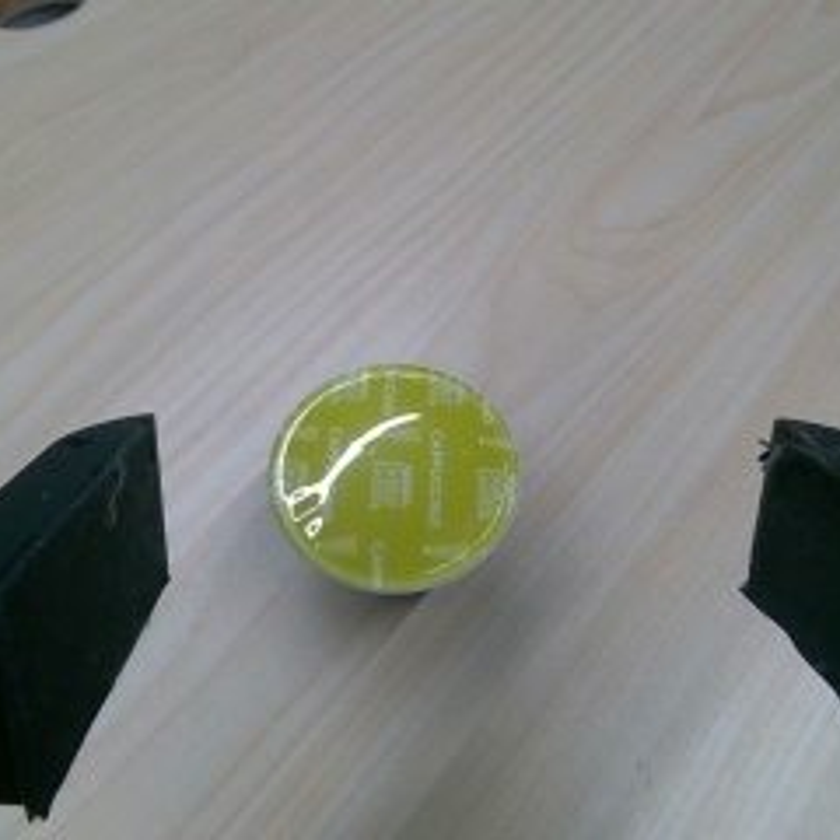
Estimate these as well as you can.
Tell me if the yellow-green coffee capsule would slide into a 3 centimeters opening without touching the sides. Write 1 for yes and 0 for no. 0
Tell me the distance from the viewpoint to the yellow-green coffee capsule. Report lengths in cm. 15.9
